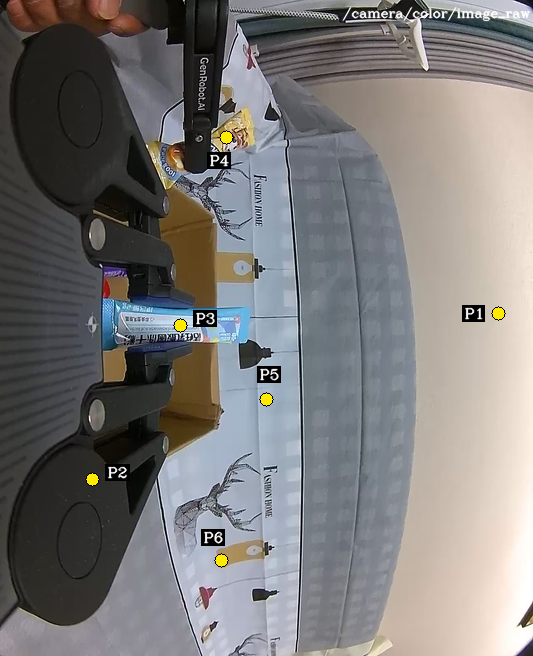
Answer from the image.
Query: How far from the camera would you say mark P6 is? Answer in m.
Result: 0.528 m
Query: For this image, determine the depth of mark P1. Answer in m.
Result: 0.660 m
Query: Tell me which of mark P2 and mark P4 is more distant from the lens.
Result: mark P4
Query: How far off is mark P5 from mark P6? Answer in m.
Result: 0.391 m
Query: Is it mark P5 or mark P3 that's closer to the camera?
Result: mark P3
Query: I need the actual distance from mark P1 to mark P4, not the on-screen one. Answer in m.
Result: 0.830 m
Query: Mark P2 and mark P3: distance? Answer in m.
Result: 0.082 m
